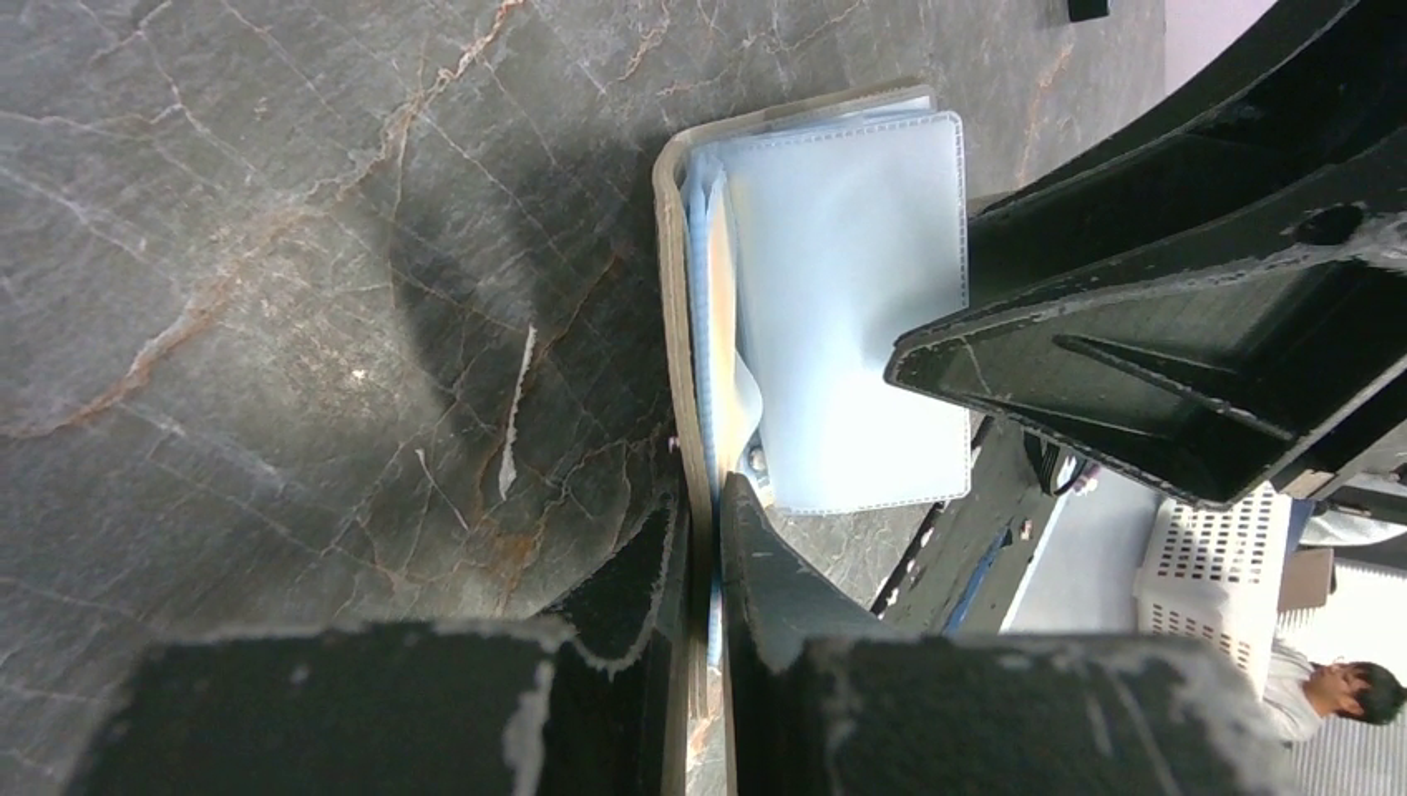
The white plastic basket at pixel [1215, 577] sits 63.8cm from the camera.
